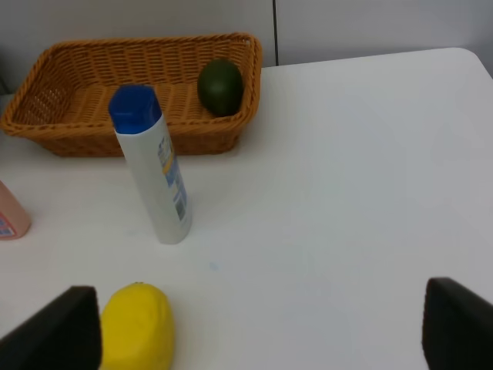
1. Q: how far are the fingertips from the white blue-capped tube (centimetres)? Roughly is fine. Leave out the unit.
29
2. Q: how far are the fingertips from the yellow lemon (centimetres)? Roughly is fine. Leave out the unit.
26
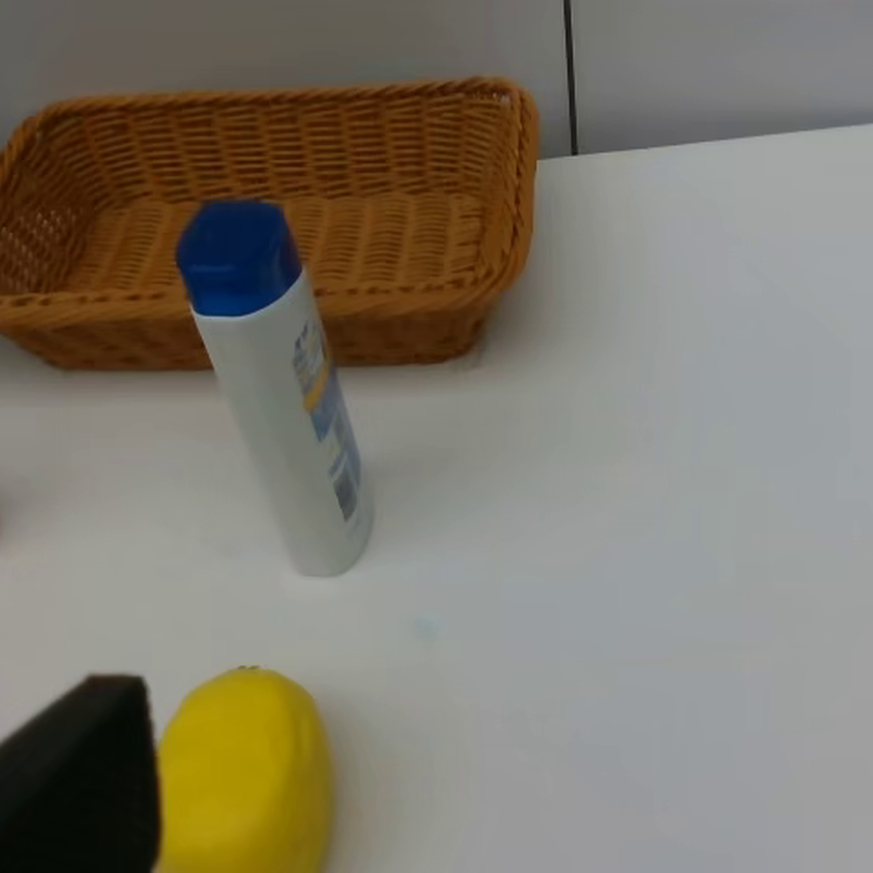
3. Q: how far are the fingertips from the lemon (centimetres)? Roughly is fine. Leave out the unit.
26
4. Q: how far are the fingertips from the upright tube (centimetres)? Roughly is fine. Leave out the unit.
29
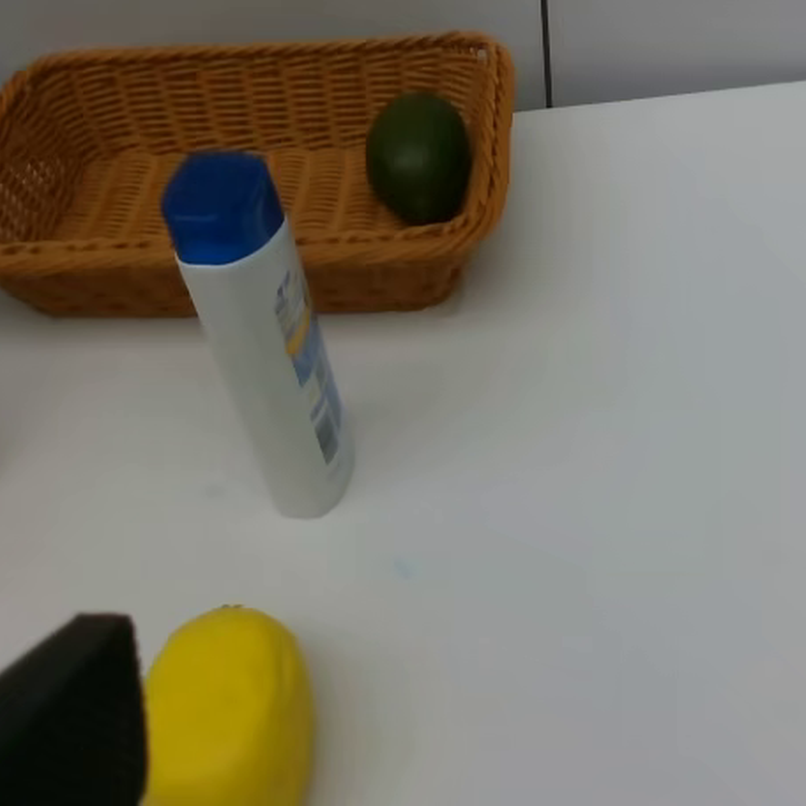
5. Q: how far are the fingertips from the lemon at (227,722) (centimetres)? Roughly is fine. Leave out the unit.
26
